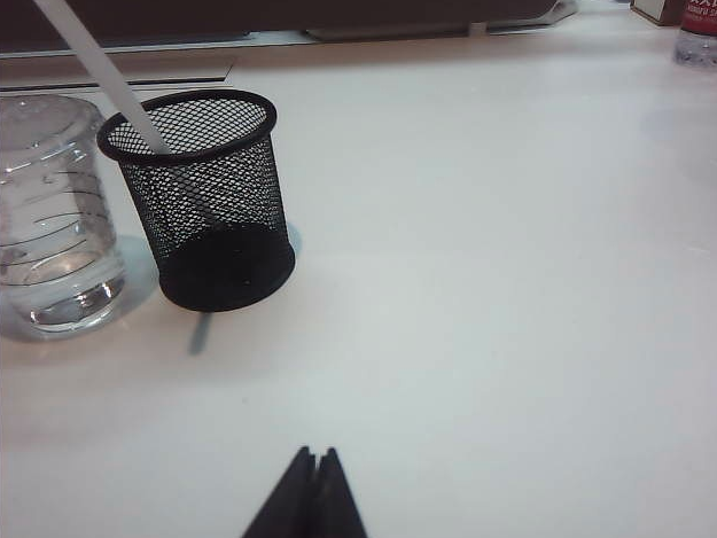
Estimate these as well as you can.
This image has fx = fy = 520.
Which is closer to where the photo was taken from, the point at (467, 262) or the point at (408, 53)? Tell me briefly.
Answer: The point at (467, 262) is closest.
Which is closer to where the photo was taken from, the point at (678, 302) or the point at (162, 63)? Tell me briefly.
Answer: The point at (678, 302) is closest.
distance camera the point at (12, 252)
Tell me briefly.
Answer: I'd say 256 millimeters.
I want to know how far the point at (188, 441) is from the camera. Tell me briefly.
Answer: The point at (188, 441) sits about 238 millimeters away.
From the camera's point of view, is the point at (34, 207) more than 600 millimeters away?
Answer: no
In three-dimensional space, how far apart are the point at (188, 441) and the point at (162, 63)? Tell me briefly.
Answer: ~579 millimeters
